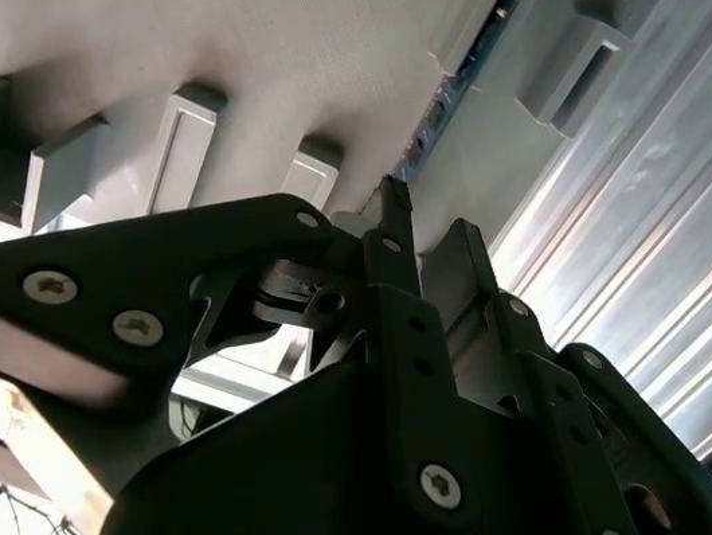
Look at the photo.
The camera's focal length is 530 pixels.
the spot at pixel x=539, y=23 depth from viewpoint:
17.8 cm.
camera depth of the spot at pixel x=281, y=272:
10.6 cm.
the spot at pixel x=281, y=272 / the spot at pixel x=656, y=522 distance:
8.3 cm.
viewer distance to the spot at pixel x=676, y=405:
27.7 cm.
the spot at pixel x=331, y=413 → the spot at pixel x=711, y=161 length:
20.6 cm.
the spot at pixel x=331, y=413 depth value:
7.7 cm.
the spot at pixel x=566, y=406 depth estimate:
9.0 cm.
